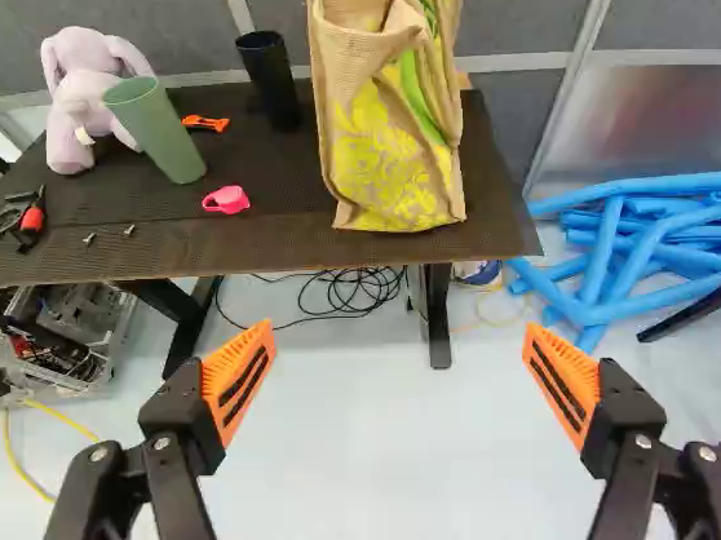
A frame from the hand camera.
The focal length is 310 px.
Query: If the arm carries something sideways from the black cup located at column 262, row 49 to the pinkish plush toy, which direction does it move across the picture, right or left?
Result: left
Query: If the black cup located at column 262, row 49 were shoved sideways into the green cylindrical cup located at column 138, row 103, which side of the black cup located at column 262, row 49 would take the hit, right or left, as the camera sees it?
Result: left
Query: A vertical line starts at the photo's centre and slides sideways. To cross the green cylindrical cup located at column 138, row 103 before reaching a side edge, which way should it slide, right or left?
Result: left
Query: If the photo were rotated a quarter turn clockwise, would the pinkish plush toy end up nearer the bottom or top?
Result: top
